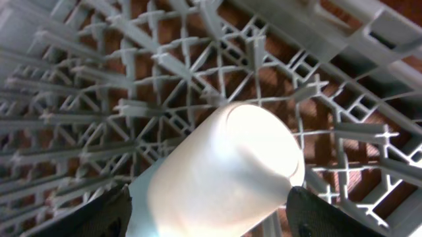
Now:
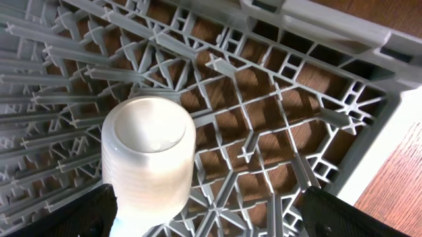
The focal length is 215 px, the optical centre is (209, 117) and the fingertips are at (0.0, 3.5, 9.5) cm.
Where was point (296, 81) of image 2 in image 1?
[363, 124]
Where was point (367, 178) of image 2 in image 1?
out of view
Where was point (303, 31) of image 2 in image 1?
[408, 78]
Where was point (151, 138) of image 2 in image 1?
[262, 158]
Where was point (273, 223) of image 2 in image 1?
out of view
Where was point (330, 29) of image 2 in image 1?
out of view
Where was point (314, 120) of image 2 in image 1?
[373, 168]
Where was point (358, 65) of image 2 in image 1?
out of view
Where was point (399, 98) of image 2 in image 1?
out of view
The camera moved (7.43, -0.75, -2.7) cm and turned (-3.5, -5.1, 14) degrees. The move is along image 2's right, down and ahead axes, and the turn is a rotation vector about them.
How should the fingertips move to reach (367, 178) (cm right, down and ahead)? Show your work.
In image 1: out of view, so can't triangulate
Estimated depth ≈ 20.1 cm
Right of the camera ≈ 15.0 cm
Down from the camera ≈ 5.7 cm
Offset = (right, down, depth) − fingertips = (15.0, 5.7, 20.1) − (0.0, 3.5, 9.5) = (15.0, 2.2, 10.6) cm
If I closed now, would that point be between the fingertips? no
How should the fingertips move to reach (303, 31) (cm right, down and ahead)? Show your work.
In image 1: (408, 78)
Lens distortion: small
With the camera's turn undone = (408, 78) rotated by (3.5, 5.1, -14) degrees = (432, 5)
Disparity in x = 432 − 303 = 129 px
Pixels from centre = 432 − 209 = 223 px
Depth = (focal length × move right − pixels from centre × move ahead) ÷ disparity = (215 × 7.43 − 223 × (-2.7)) ÷ 129 = (1597.45 − (-602.1)) ÷ 129 = 2199.55 ÷ 129 = 17.1 cm
Right of the camera = (x − centre x) × depth ÷ focal length = (303 − 209) × 17.1 ÷ 215 = 7.5 cm
Down from the camera = (y − centre y) × depth ÷ focal length = (31 − 117) × 17.1 ÷ 215 = -6.8 cm
Offset = (right, down, depth) − fingertips = (7.5, -6.8, 17.1) − (0.0, 3.5, 9.5) = (7.5, -10.3, 7.6) cm
If I closed now, would that point be between the fingertips? no
